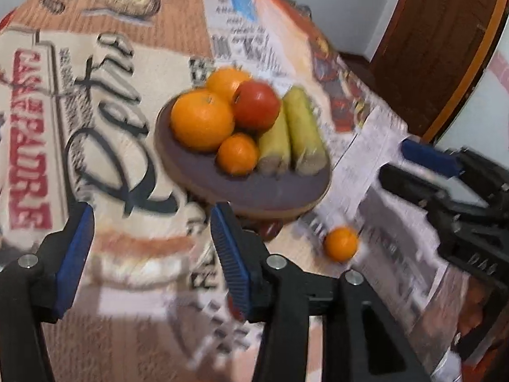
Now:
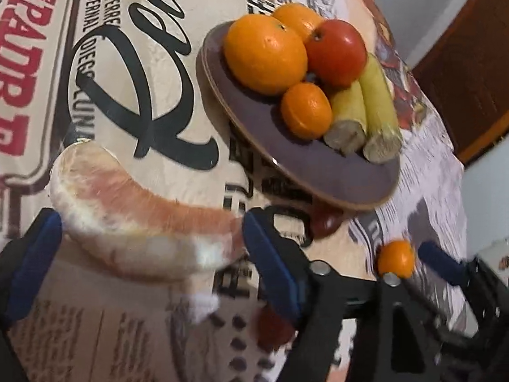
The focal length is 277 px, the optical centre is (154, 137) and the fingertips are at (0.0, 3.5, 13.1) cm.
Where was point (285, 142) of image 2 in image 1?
[226, 182]
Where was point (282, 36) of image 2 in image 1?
[209, 107]
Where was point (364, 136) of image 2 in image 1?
[289, 160]
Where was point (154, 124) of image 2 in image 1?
[132, 193]
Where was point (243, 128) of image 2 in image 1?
[191, 182]
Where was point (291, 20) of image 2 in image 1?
[219, 86]
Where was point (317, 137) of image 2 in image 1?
[251, 171]
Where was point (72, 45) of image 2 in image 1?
[65, 145]
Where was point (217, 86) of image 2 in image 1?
[170, 157]
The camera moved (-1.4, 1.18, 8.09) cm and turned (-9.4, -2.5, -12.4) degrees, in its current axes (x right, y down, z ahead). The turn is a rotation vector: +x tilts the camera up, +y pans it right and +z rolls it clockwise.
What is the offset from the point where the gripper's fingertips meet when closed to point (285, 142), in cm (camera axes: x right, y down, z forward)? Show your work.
Same point in image 1: (226, 182)
Lens distortion: too large to triangulate
Estimated depth ≈ 16.3 cm
Right of the camera ≈ 8.4 cm
Down from the camera ≈ 0.3 cm
From the fingertips = (right, down, depth) - fingertips = (8.4, 0.3, 16.3) - (0.0, 3.5, 13.1) = (8.4, -3.2, 3.2) cm
Would the fingertips close on that exact spot? no
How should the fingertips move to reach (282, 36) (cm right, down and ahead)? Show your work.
Same point in image 1: (209, 107)
Lens distortion: too large to triangulate
Estimated depth ≈ 16.1 cm
Right of the camera ≈ 8.5 cm
Down from the camera ≈ -6.8 cm
From the fingertips = (right, down, depth) - fingertips = (8.5, -6.8, 16.1) - (0.0, 3.5, 13.1) = (8.5, -10.3, 3.0) cm
Would the fingertips close on that exact spot? no
